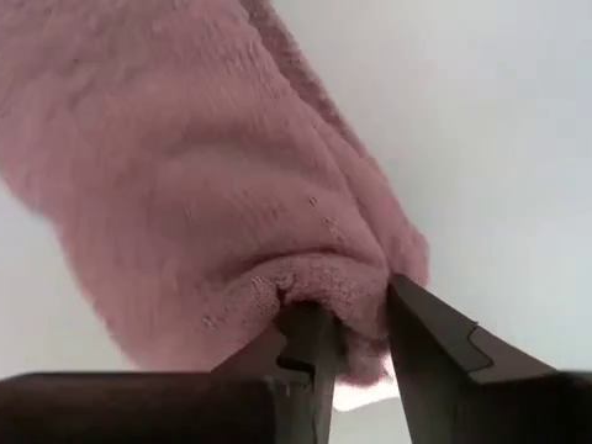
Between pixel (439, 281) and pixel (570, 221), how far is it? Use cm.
approx. 5.6 centimeters
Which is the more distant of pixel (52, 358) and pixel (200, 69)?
pixel (52, 358)
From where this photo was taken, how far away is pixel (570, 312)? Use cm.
approx. 15.2 centimeters
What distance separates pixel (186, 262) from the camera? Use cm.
approx. 11.7 centimeters
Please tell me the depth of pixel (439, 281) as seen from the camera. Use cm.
approx. 14.9 centimeters
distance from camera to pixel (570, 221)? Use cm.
approx. 14.4 centimeters
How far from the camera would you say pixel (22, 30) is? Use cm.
approx. 12.2 centimeters
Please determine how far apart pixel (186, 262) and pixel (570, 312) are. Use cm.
approx. 15.0 centimeters
